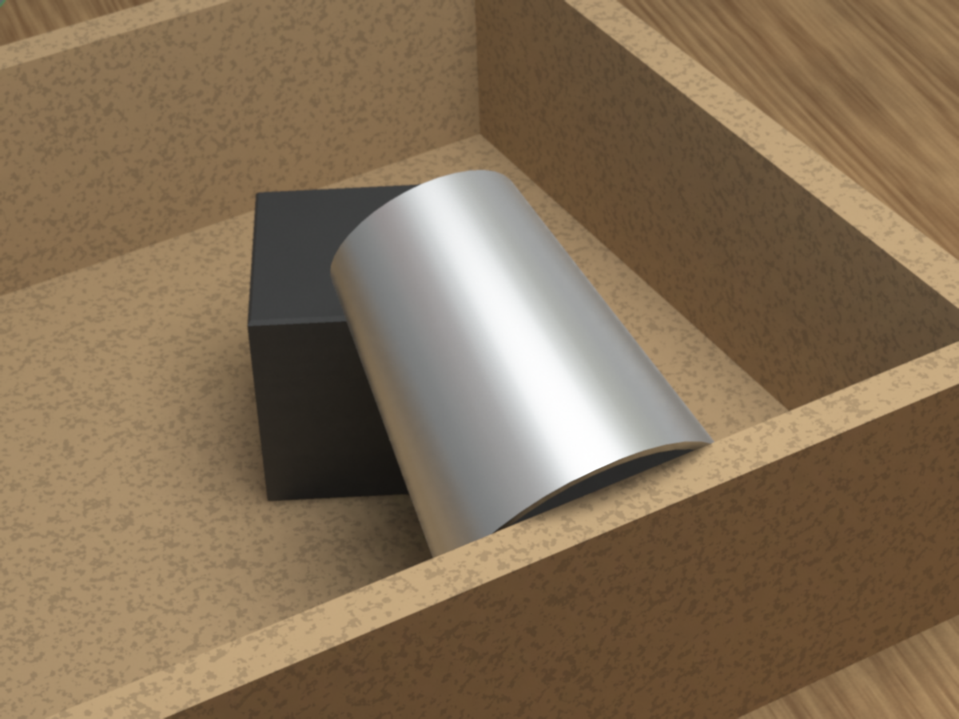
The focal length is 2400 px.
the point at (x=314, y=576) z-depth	23 inches
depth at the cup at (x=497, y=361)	20 inches
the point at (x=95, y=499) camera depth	24 inches
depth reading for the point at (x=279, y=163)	28 inches
